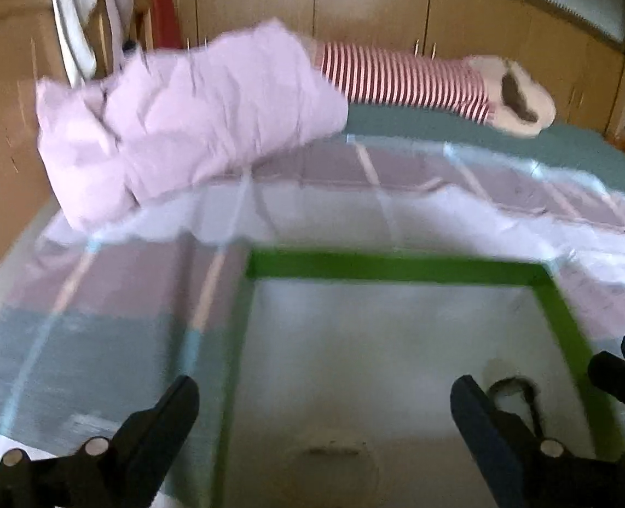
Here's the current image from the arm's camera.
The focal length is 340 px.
closer one? pixel (238, 330) / pixel (571, 253)
Answer in a sentence.
Answer: The nearer one is pixel (238, 330).
closer one? pixel (283, 178) / pixel (409, 492)
Answer in a sentence.
Answer: The nearer one is pixel (409, 492).
Report the point-to-point distance between pixel (54, 132) and pixel (50, 276). Use inches. Tell me briefly.
Answer: Close to 8.6 inches.
Could you work out the distance between pixel (81, 250) and pixel (283, 178), in inches? Tell me briefly.
Answer: Best guess: 12.3 inches.
